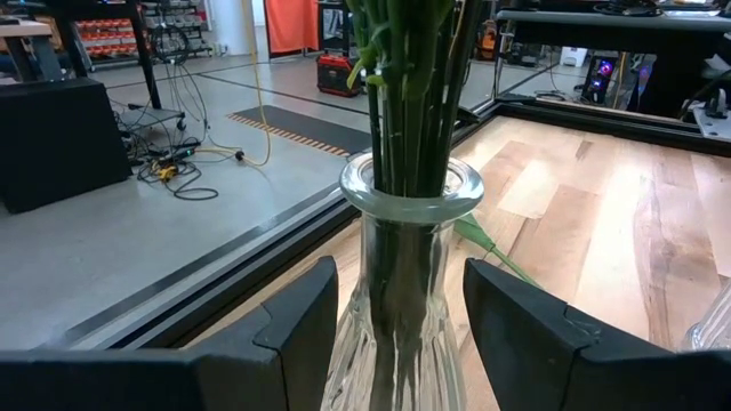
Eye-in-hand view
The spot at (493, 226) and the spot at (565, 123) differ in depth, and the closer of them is the spot at (493, 226).
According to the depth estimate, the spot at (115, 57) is 4263 millimeters from the camera.
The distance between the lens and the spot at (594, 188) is 406 millimeters.
